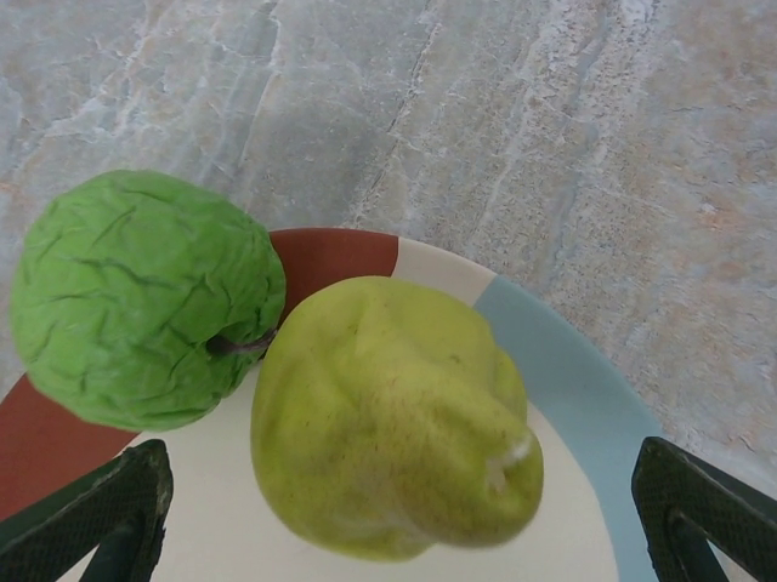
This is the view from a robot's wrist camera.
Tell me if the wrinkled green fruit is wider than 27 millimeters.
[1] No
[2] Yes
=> [2] Yes
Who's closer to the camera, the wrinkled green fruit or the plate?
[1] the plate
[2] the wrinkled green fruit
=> [2] the wrinkled green fruit
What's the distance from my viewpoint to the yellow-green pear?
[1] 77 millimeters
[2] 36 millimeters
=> [1] 77 millimeters
